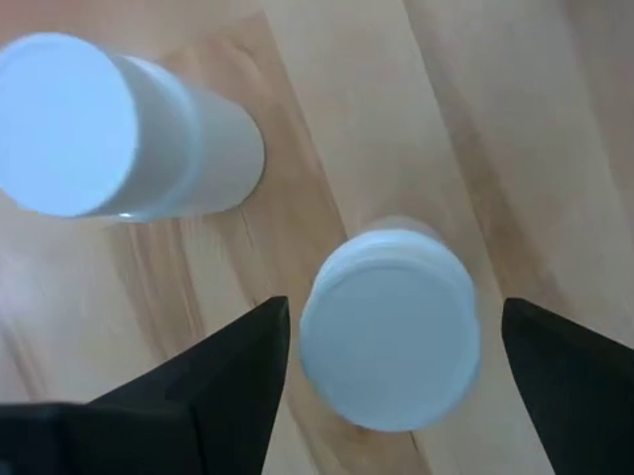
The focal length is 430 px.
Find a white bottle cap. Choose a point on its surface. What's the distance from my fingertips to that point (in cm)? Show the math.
Where the fingertips would meet: pixel (398, 316), depth ≈ 11.0 cm
White bottle cap: pixel (388, 323), depth ≈ 8.0 cm
Forward = object depth - fingertip depth = 8.0 - 11.0 = -3.0 cm
Right of the fingertips ≈ -0.4 cm
Down from the fingertips ≈ -0.4 cm
Distance = √(forward² + right² + down²) = √((-3.0)² + (-0.4)² + (-0.4)²) = 3.1 cm
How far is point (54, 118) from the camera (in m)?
0.082
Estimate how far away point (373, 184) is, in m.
0.150
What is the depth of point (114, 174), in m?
0.082
